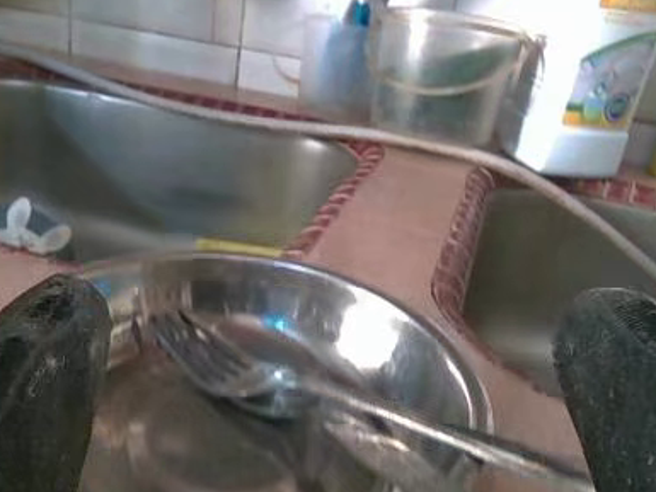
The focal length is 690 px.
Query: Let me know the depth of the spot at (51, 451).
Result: About 7.5 cm from the camera.
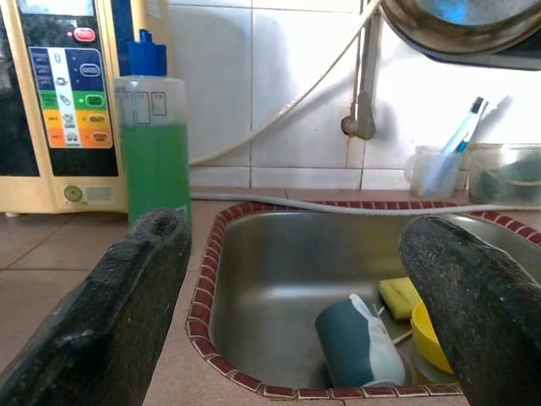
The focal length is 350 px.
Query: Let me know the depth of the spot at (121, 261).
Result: About 7.0 cm from the camera.
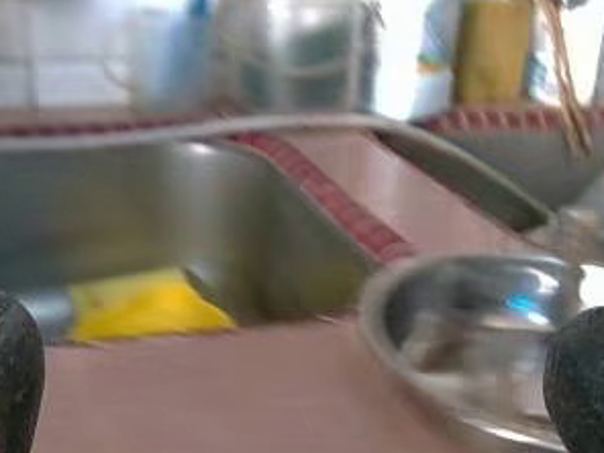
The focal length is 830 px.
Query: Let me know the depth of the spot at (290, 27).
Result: About 61.5 cm from the camera.
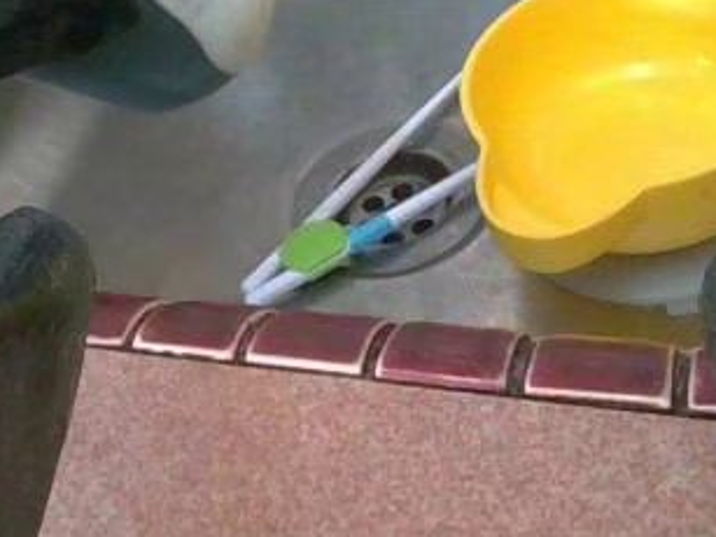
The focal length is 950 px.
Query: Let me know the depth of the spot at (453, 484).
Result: About 12.2 cm from the camera.
